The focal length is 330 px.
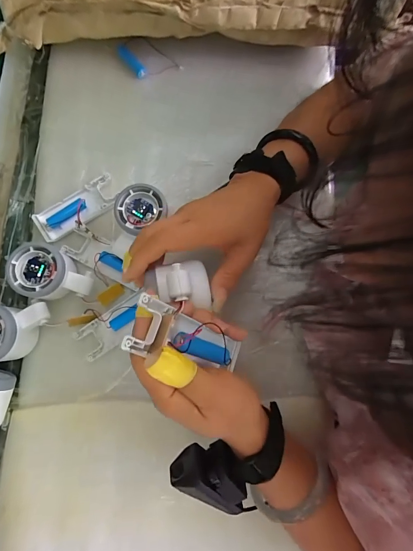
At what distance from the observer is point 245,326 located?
1.256 feet

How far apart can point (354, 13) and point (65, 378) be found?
0.510 m

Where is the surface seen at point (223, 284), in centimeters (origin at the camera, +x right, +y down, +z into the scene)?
(1.5, 0.8, 28.4)

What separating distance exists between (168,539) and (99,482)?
92mm

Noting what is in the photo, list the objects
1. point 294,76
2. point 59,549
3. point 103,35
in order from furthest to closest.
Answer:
1. point 294,76
2. point 103,35
3. point 59,549

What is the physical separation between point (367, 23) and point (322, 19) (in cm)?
5.1

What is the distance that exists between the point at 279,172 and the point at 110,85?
0.270 m

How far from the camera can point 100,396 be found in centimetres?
36.3

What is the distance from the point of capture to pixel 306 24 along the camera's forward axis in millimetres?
365

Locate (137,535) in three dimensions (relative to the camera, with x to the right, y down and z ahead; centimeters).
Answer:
(-7.1, 27.0, 33.8)

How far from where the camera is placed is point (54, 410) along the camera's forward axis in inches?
14.13

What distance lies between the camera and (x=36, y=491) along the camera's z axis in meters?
0.340

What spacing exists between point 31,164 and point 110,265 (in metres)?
0.171

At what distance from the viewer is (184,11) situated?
34.1 cm

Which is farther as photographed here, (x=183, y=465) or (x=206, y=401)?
(x=183, y=465)

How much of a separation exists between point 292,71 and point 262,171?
0.694 feet

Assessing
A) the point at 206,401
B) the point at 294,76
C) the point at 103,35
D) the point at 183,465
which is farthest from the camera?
the point at 294,76

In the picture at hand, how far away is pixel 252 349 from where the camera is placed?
380 mm

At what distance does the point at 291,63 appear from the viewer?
42.8 cm

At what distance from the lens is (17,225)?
1.327 feet

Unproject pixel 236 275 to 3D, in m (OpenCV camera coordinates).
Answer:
(0.026, 0.000, 0.287)

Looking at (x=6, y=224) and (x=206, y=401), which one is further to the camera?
(x=6, y=224)
